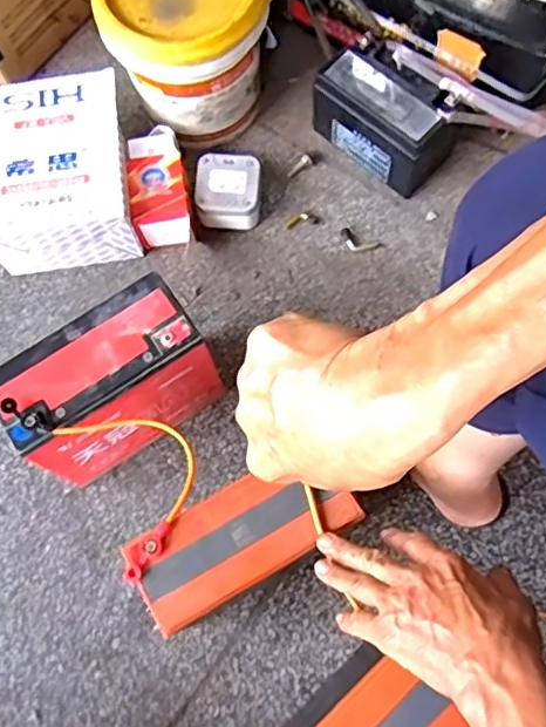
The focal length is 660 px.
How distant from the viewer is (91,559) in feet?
2.174

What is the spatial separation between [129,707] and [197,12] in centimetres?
67.6

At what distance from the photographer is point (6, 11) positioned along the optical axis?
2.503ft

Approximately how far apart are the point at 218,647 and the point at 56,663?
159mm

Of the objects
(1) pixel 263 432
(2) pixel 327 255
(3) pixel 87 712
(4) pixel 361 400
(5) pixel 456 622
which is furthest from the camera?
(2) pixel 327 255

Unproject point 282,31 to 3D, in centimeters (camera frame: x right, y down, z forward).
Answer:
(1.2, -40.6, 83.6)

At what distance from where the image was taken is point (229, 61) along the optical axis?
2.211 feet

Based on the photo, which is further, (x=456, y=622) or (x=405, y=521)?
(x=405, y=521)

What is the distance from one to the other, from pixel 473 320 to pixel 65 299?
0.611 meters

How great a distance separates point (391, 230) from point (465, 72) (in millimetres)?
185

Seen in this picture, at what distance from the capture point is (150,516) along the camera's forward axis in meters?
0.675

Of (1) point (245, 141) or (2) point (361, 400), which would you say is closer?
(2) point (361, 400)

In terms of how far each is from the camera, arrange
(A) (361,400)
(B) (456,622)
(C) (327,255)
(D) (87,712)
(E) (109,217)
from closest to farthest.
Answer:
(A) (361,400) < (B) (456,622) < (D) (87,712) < (E) (109,217) < (C) (327,255)

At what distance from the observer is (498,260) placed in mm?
240

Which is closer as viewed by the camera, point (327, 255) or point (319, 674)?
point (319, 674)

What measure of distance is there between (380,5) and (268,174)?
213 mm

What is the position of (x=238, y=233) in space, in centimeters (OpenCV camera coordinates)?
(-4.0, -14.9, 77.2)

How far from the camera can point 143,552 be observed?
0.499 metres

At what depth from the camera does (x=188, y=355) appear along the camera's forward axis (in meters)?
0.588

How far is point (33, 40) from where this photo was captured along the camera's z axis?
0.818 metres

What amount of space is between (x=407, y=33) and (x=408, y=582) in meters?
0.610

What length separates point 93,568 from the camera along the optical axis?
66.0cm

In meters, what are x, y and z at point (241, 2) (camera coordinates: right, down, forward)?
(-0.030, -0.347, 0.660)
